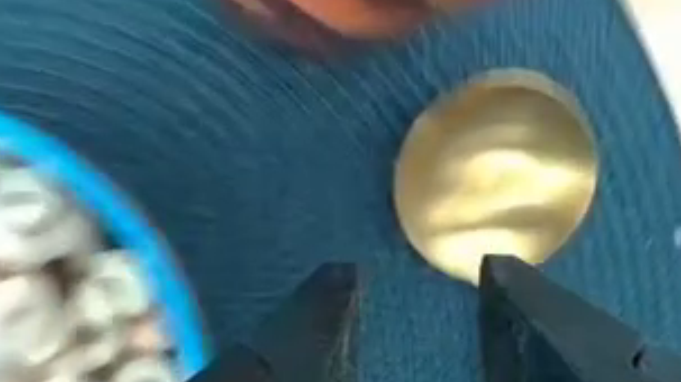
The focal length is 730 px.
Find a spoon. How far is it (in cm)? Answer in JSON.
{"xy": [497, 176], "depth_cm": 18.0}
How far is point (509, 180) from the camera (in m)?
0.180
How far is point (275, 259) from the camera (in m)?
0.183
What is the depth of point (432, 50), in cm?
19.1
